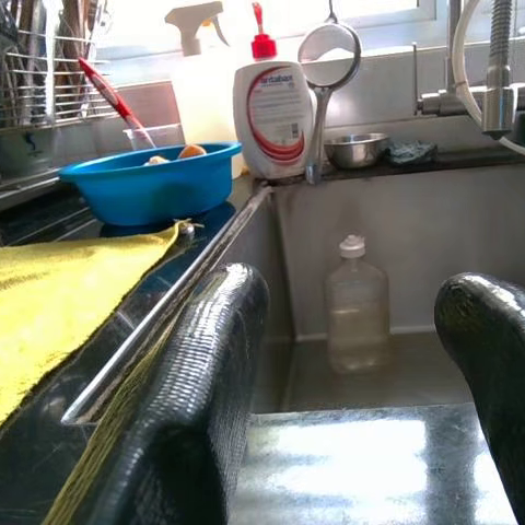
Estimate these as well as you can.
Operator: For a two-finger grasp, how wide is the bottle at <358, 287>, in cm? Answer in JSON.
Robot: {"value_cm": 7.6}
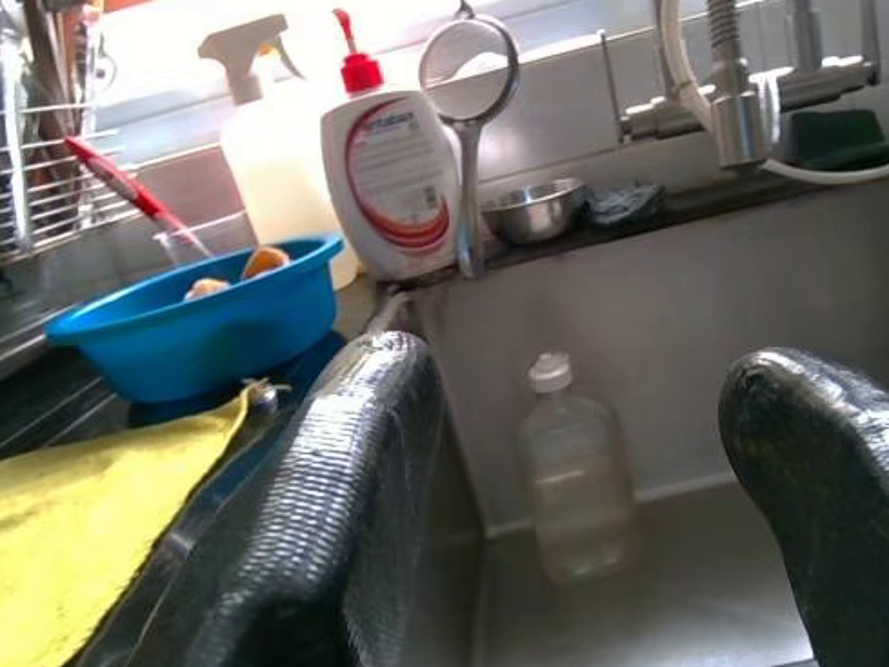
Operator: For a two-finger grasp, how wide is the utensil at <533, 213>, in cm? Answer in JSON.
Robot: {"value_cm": 7.2}
